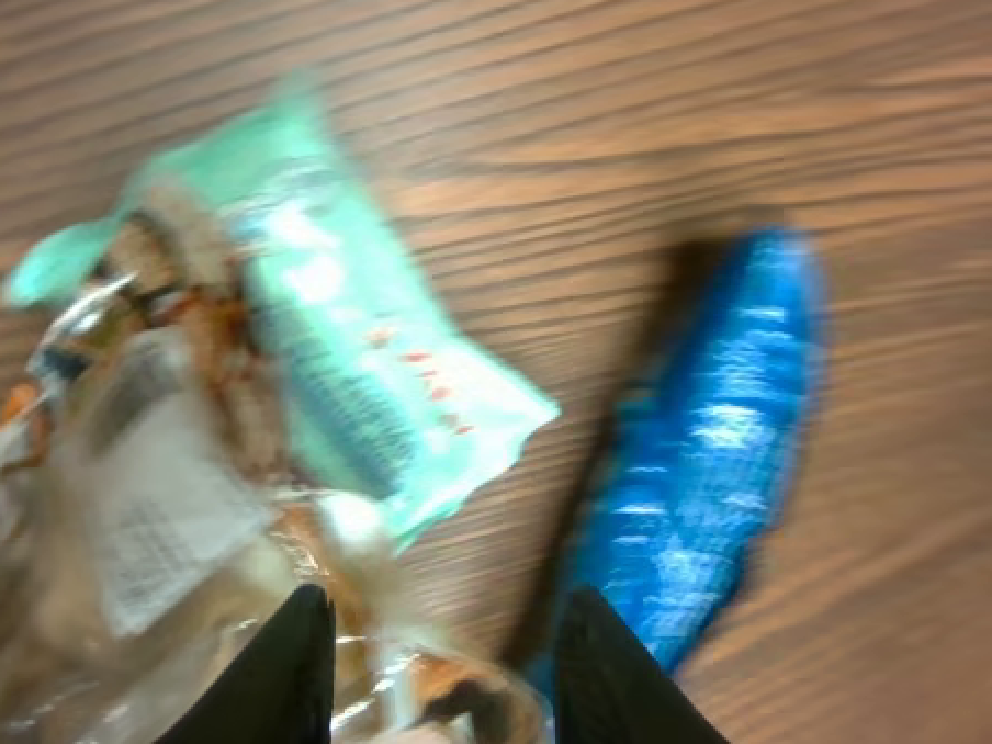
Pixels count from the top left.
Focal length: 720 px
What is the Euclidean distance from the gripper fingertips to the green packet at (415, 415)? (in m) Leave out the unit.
0.099
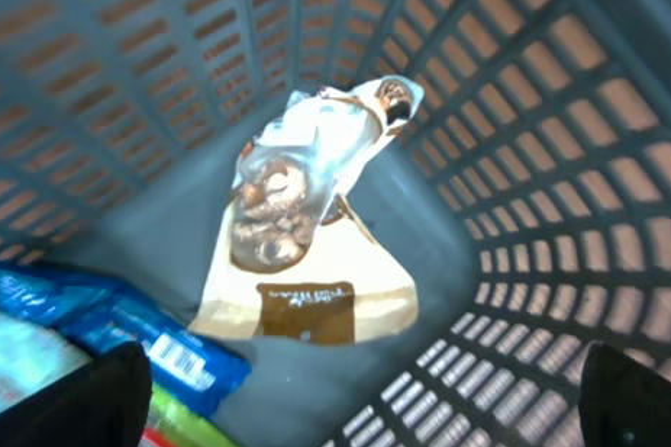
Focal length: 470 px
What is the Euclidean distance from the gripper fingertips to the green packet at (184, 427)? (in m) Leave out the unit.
0.275
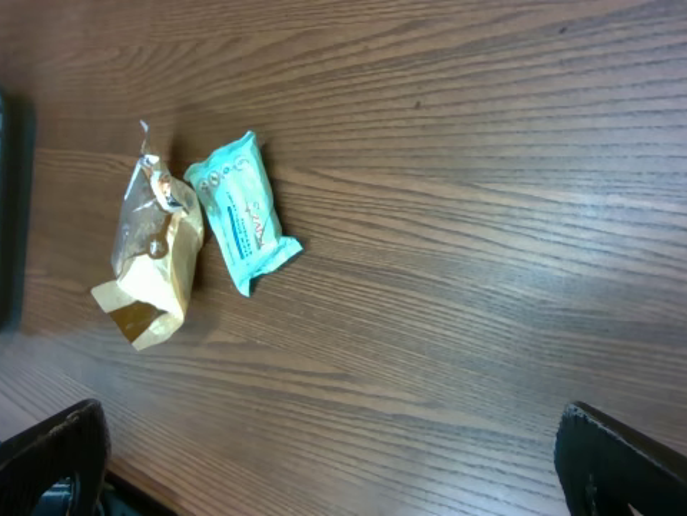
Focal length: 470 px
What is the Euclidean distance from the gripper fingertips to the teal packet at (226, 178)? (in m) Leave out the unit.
0.341
